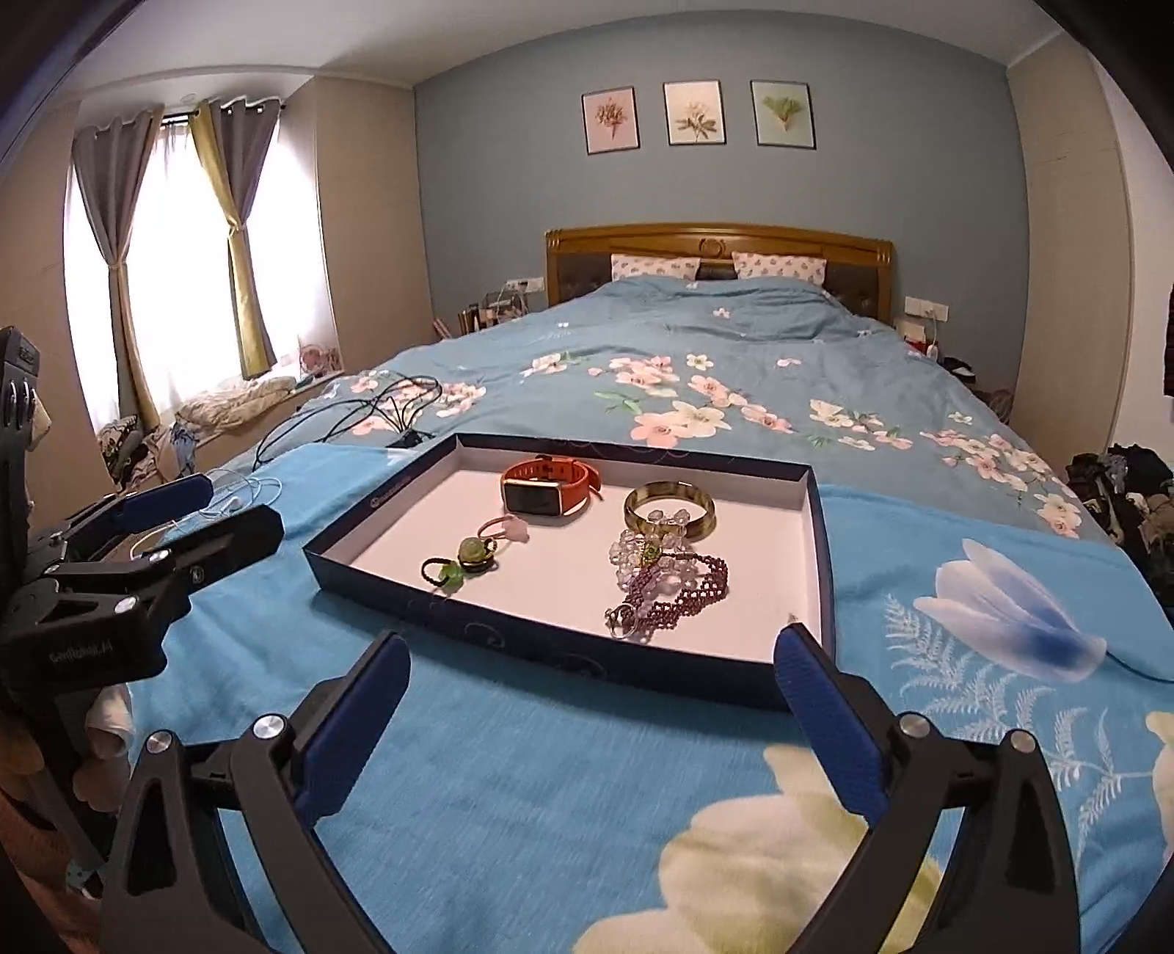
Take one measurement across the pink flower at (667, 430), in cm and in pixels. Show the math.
True size: about 7.2 cm
Opposite edges: (632, 430), (687, 430)
Apparent size = 687 - 632 = 55 px
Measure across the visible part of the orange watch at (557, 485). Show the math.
True size: about 7.5 cm
Opposite edges: (500, 485), (601, 485)
Apparent size = 601 - 500 = 101 px
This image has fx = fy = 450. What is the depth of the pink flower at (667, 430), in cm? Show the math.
Distance = focal length * true size / apparent size = 450 * 7.2 / 55 = 58.9 cm
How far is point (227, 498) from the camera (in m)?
0.376
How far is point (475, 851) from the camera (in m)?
0.125
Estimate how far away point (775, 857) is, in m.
0.113
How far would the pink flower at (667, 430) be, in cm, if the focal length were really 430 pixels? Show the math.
Distance = focal length * true size / apparent size = 430 * 7.2 / 55 = 56.3 cm
